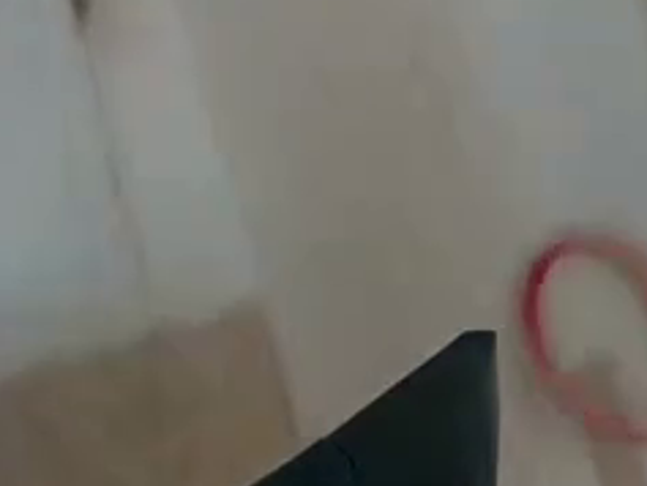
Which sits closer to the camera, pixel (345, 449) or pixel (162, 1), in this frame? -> pixel (345, 449)
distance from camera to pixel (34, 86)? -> 5.6 inches
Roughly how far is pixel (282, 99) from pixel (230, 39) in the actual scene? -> 0.5 inches
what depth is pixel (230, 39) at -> 5.7 inches
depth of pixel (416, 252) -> 5.7 inches
